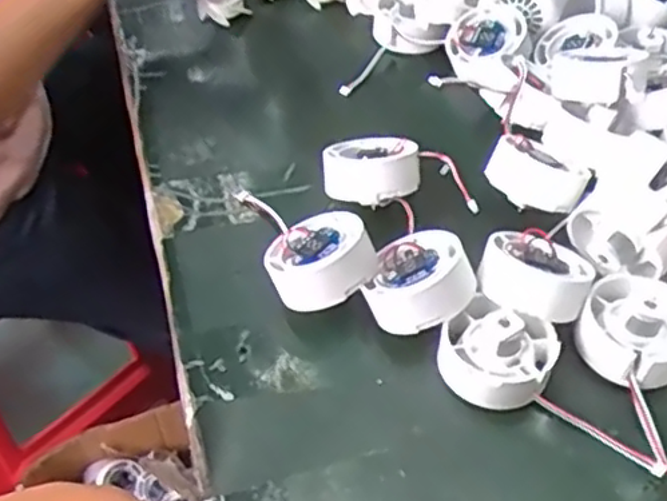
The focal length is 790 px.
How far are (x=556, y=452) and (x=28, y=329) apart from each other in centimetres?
110.5

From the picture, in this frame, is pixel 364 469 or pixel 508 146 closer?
pixel 364 469

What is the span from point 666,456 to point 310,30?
39.8 centimetres

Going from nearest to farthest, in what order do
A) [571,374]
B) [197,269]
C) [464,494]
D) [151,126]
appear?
[464,494]
[571,374]
[197,269]
[151,126]

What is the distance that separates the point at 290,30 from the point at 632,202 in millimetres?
312

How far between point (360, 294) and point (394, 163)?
0.283ft

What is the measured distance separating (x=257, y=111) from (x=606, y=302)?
0.270 metres

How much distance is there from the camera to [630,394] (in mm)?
375

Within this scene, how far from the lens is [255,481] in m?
0.350

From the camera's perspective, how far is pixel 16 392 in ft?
4.508

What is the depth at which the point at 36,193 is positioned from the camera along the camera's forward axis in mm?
787

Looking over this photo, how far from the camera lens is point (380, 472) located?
0.355m

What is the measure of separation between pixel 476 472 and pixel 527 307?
83 mm

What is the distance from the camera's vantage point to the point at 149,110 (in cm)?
55.1

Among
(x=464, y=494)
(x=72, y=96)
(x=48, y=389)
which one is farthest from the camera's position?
(x=48, y=389)

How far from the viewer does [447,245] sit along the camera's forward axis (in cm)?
39.4

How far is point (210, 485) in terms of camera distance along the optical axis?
34.8cm

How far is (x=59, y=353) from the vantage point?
1.343 metres

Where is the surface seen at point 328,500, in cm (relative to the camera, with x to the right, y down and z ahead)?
(-0.2, 11.1, 34.7)

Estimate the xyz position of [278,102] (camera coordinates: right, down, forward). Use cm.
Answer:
(-3.9, -10.5, 55.8)

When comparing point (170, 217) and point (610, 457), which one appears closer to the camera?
point (610, 457)

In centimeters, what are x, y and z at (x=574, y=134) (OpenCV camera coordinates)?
(14.4, -6.9, 47.3)

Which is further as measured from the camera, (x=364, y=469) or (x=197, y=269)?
(x=197, y=269)
